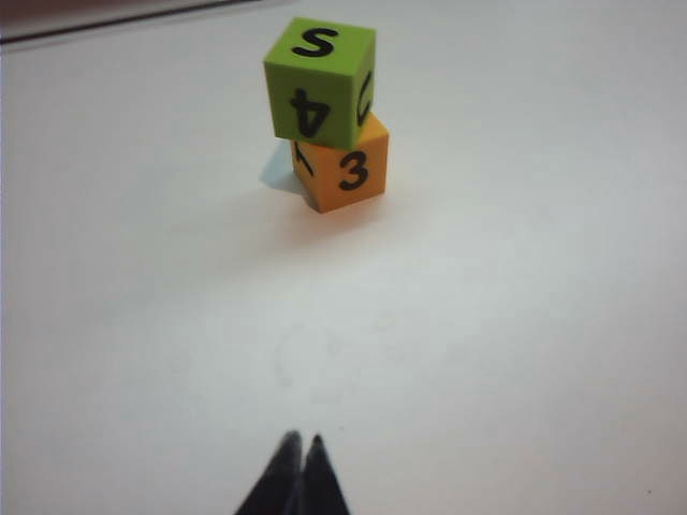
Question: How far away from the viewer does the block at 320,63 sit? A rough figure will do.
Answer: around 261 mm

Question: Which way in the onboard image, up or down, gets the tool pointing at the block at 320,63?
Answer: up

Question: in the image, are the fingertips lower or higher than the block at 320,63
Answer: lower

